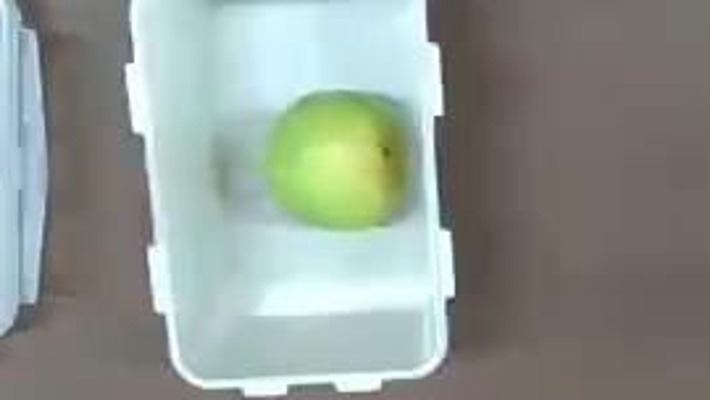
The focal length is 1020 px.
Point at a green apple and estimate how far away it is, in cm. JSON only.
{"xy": [332, 161], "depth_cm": 56.3}
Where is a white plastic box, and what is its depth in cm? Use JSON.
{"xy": [295, 332], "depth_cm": 61.8}
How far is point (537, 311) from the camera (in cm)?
64.8
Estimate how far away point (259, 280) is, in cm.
64.5
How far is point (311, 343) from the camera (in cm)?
60.2
